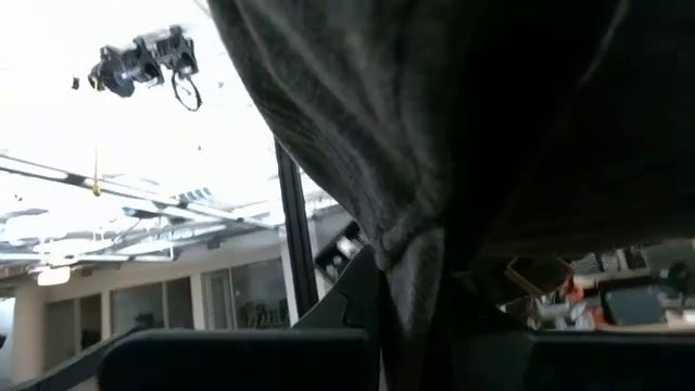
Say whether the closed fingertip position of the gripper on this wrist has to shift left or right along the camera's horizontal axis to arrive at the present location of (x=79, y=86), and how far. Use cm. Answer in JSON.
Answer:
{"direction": "left", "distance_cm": 209.7}

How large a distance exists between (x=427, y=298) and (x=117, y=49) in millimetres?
3129

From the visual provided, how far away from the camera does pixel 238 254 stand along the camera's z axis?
223.53 inches

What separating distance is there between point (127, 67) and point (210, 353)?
3.001 metres

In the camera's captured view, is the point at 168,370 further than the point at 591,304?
No

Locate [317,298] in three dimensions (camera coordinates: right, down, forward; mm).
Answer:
(-58, 187, 658)

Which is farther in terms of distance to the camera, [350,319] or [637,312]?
[637,312]

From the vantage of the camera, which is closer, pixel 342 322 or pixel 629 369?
pixel 629 369

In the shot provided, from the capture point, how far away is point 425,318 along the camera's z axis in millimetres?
68

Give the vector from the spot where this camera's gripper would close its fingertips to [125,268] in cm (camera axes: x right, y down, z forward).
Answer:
(-353.5, 109.6, 537.8)

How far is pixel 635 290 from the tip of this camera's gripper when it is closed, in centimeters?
252.0

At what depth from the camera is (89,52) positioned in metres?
2.465

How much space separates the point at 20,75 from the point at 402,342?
11.539 ft

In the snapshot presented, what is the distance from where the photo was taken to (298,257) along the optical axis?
0.666 meters

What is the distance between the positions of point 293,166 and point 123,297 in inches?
236.17

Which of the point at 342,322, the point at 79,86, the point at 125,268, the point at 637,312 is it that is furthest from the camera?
the point at 125,268

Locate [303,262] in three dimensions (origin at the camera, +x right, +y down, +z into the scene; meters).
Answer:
(-0.086, 0.121, 0.664)

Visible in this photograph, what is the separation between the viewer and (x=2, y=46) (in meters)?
2.273

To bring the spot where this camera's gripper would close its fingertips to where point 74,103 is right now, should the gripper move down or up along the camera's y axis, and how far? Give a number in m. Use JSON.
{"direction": "up", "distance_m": 0.795}

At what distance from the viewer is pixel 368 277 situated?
0.079 meters

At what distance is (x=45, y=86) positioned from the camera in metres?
2.642

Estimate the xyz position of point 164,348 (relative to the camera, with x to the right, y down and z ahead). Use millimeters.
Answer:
(-18, 15, 35)

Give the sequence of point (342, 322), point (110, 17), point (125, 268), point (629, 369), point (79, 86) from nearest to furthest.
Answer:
point (629, 369), point (342, 322), point (110, 17), point (79, 86), point (125, 268)

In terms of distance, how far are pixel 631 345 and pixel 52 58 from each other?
334.2 cm

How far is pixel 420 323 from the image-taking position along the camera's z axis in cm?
7.0

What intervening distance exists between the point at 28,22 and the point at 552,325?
144.51 inches

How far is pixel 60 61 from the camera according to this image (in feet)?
8.124
